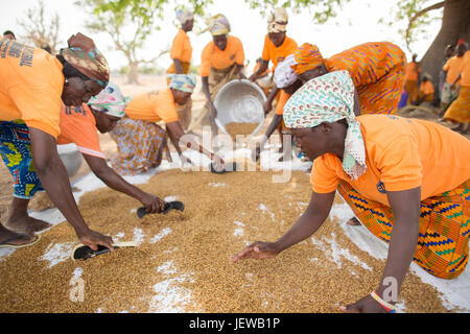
**depth of the metal bowl at <239, 104>
Measure in metres. Return JSON.**
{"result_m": 3.04}

**Camera-to-black plastic scoop at <101, 249> range in metres? Return JSON.**
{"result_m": 1.37}

**Relative to the camera, is the spot at <467, 185> farther off than the white patterned head wrap at <330, 110>? Return JSON.**
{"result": true}

**If you stretched a string from the spot at <467, 185> straight to the metal bowl at <239, 104>, how long would it be in metres? Return JSON.**
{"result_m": 2.12}

**Using depth, how far is the black plastic scoop at <101, 249> from the white patterned head wrap at <330, 110> in metres? Return JSON.**
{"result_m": 1.09}

**How far is the spot at <302, 255> away from the spot at <234, 53> in metres? Return JSON.**
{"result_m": 2.28}

**For the spot at <234, 53> and the spot at <302, 255>, how much farther from the camera is the first in metres? Return JSON.**
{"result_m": 1.69}

**The spot at <359, 277> is how far from the camera in metres? Return JSON.**
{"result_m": 1.28}

